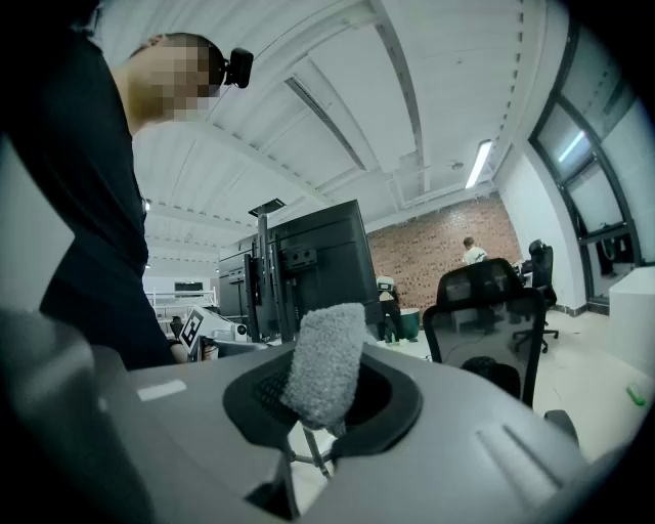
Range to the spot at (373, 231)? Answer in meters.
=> 3.736 meters
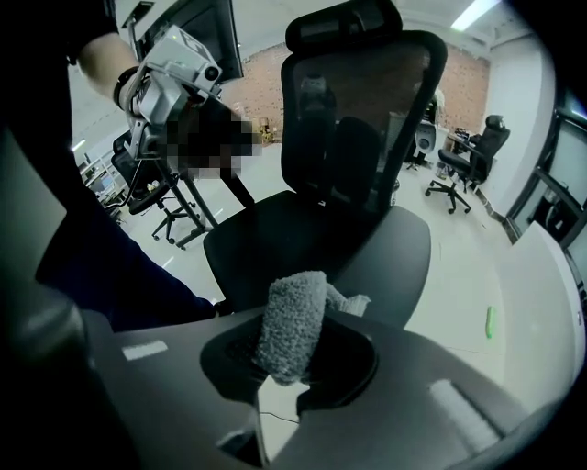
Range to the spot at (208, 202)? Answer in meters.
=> 1.646 meters
